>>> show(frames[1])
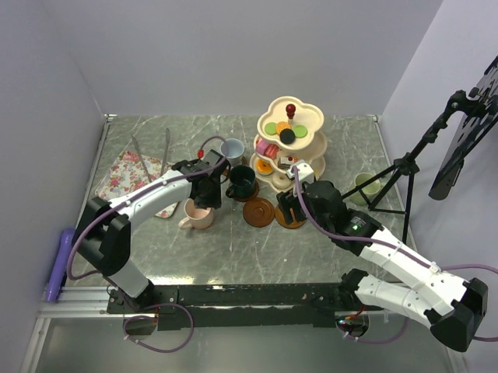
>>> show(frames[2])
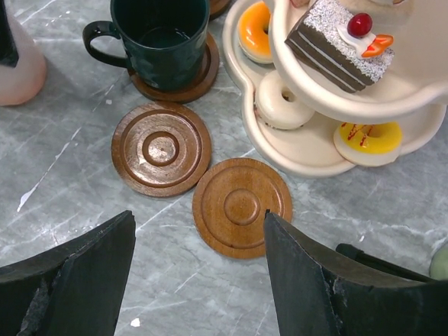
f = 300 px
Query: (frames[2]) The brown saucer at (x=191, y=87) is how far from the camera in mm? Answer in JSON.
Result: {"estimate_mm": 345}
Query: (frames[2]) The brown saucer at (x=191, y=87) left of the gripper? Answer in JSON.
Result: {"estimate": true}
